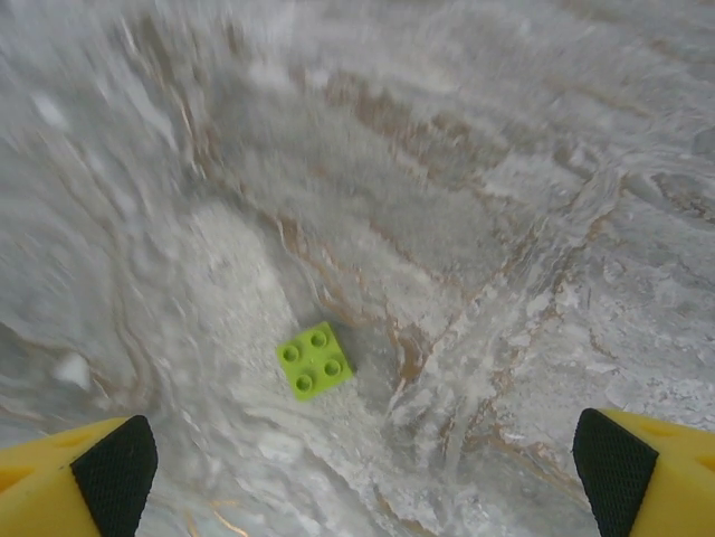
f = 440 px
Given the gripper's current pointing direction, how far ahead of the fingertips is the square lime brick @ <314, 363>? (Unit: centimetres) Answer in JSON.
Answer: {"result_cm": 11.3}
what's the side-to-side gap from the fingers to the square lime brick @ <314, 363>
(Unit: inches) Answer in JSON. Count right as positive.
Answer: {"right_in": -0.9}
